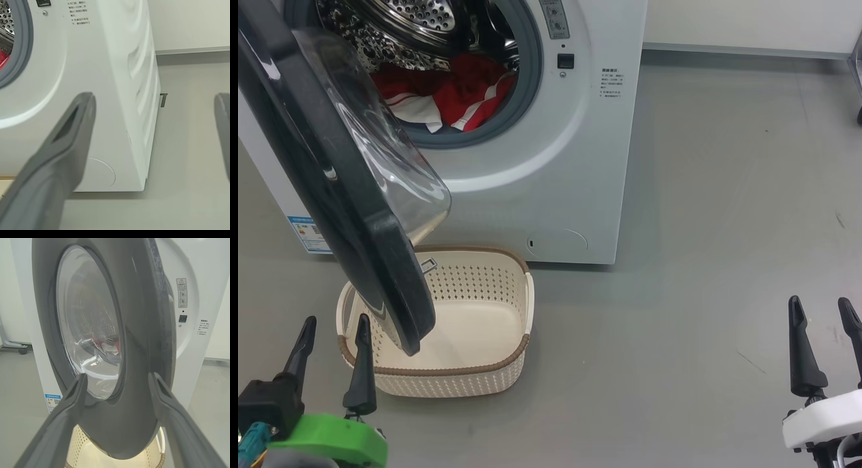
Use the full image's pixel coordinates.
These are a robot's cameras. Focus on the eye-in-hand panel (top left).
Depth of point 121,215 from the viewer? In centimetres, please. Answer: 64.3 cm
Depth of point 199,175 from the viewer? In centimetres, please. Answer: 68.5 cm
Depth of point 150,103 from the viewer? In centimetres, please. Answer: 78.1 cm
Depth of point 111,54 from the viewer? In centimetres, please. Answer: 47.0 cm
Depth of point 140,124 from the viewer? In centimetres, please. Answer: 63.5 cm
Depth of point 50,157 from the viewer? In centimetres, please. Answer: 8.2 cm
